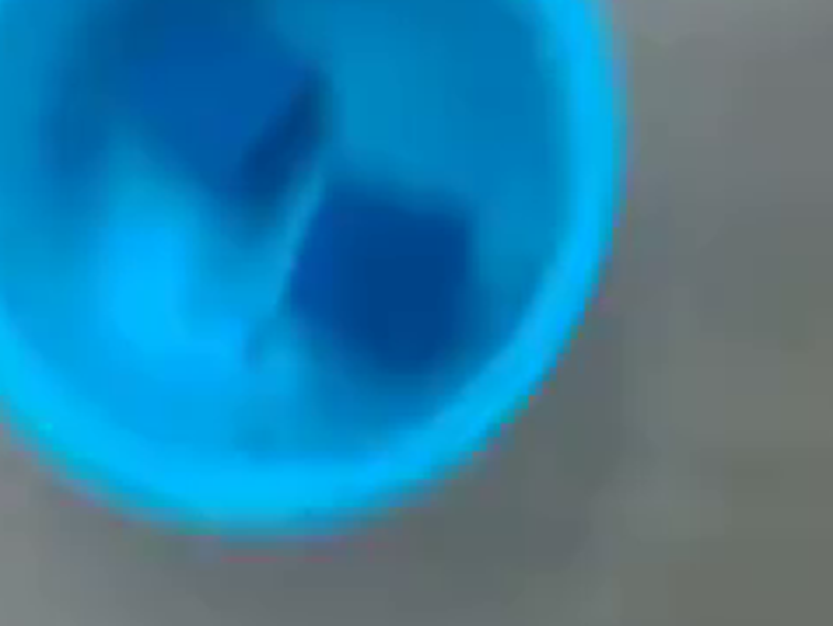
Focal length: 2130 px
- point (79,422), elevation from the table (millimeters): 77
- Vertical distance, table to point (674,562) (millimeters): 0
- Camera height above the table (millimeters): 373
